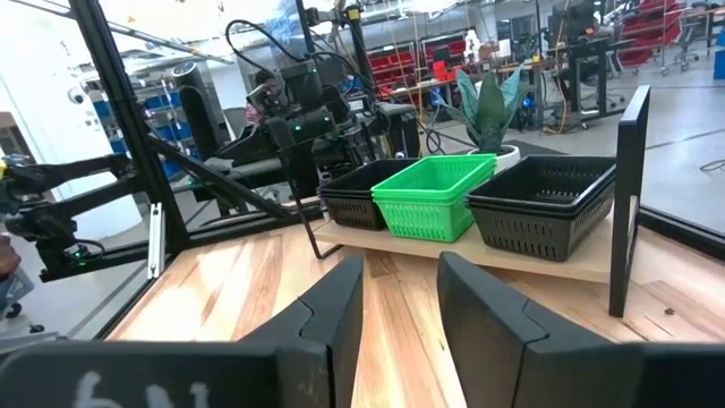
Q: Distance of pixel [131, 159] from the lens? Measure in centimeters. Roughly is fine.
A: About 71 centimeters
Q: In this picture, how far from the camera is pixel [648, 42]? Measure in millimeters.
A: About 3691 millimeters
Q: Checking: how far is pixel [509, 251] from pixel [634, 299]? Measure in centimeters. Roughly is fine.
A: About 12 centimeters
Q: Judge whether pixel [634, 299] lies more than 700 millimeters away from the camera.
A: No
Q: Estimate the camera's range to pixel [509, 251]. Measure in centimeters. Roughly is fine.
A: About 42 centimeters
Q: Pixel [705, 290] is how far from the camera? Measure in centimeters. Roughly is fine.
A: About 35 centimeters
